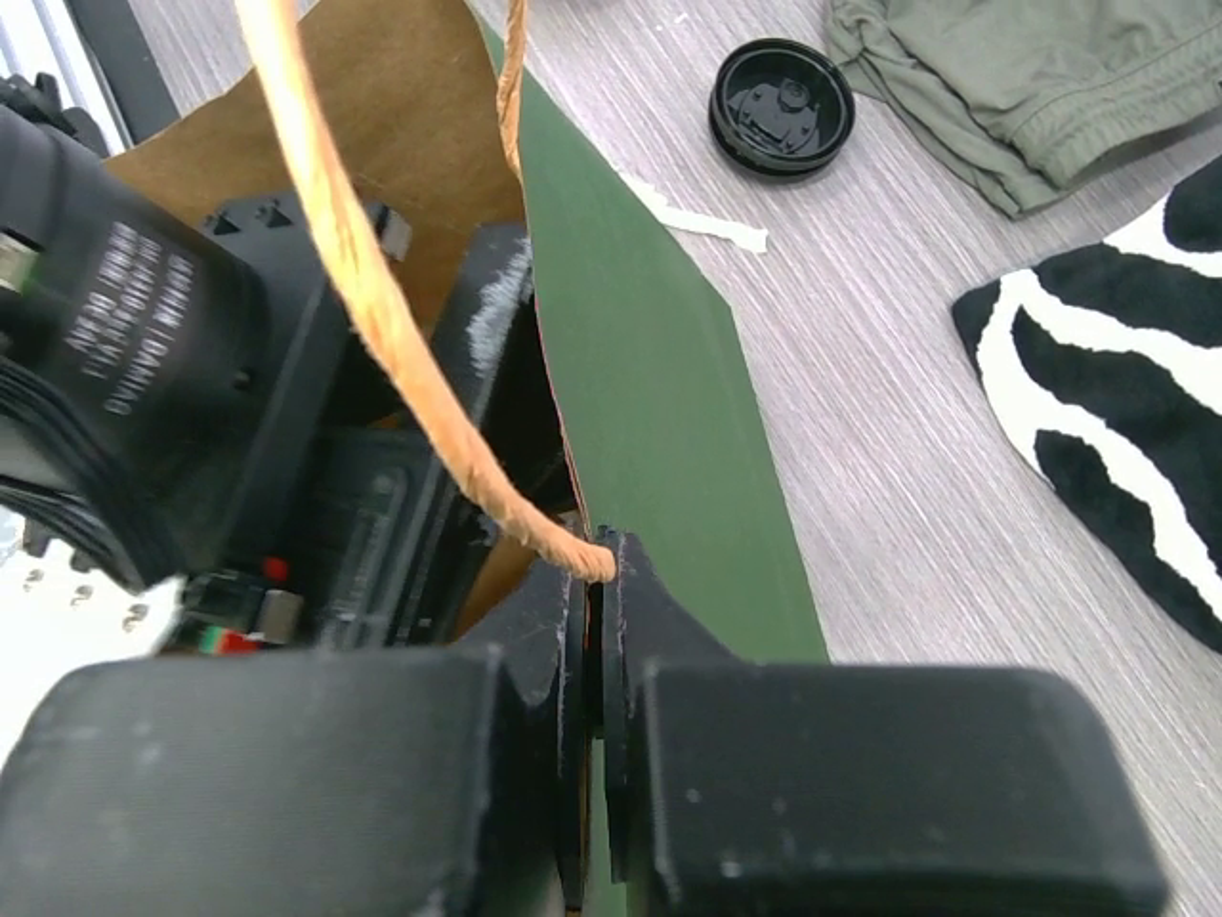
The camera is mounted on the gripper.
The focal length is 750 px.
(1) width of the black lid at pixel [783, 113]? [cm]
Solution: 8.7
